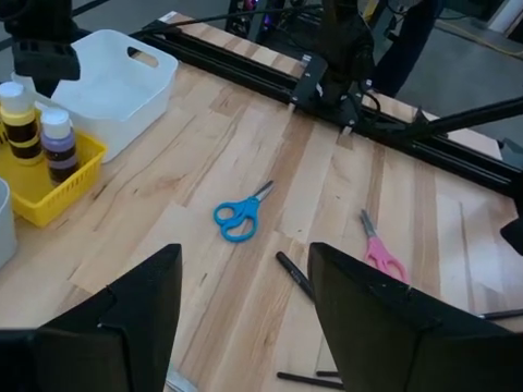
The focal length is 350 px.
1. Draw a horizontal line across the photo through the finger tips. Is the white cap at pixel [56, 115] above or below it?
In the photo, the white cap at pixel [56, 115] is above the finger tips.
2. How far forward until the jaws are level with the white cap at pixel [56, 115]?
26.4 centimetres ahead.
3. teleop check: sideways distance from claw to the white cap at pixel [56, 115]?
From here, 17.5 centimetres to the left.
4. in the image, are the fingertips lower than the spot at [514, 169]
Yes.
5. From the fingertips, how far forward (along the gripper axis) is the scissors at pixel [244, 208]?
32.7 centimetres more.
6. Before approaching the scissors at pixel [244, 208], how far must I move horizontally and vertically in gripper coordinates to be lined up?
Move 2.1 centimetres to the right and 11.0 centimetres down.
